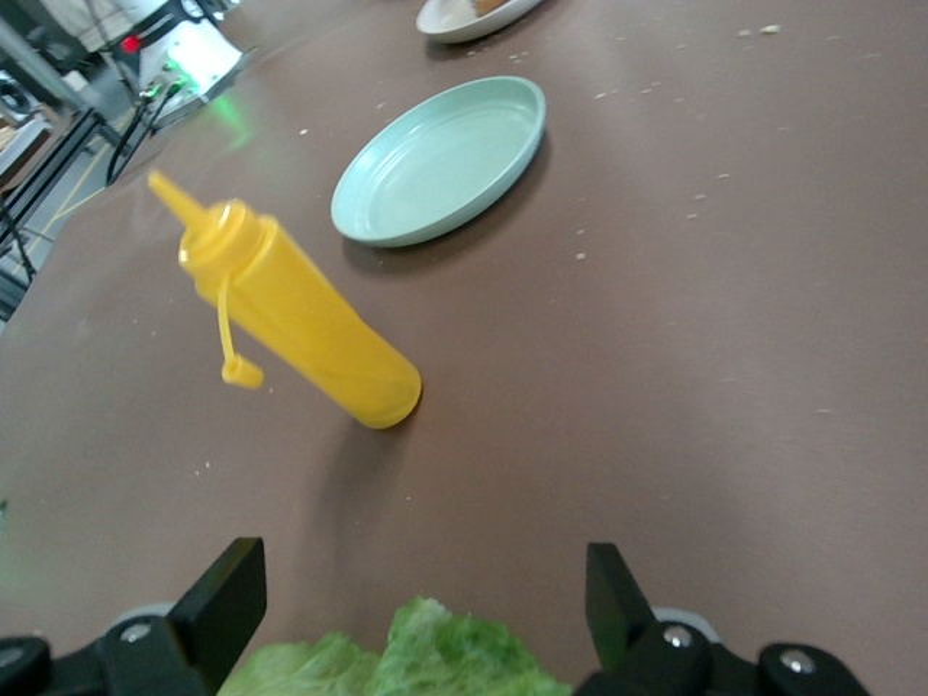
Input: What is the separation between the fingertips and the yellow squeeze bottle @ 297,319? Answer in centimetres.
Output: 13.1
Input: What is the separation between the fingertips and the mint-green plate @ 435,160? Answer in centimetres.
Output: 40.8
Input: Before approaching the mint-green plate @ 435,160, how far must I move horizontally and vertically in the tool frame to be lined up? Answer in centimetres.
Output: left 1.4, then up 18.9
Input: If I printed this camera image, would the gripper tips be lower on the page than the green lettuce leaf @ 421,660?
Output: no
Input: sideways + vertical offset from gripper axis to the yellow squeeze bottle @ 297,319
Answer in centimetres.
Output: left 6.4, then up 6.3
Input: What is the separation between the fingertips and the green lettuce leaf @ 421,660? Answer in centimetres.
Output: 9.9
